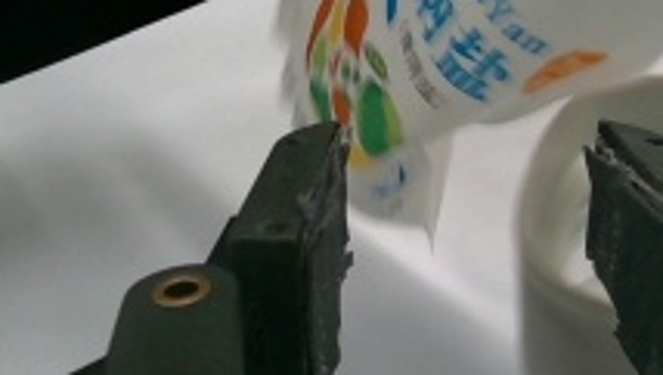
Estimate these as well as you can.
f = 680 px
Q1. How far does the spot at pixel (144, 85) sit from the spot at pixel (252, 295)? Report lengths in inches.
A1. It comes to 14.4 in.

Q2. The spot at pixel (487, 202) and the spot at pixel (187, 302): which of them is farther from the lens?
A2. That's the spot at pixel (487, 202).

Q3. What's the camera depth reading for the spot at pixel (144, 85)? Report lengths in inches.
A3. Around 16.5 in.

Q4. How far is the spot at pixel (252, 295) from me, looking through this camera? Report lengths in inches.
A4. The depth is 3.0 in.

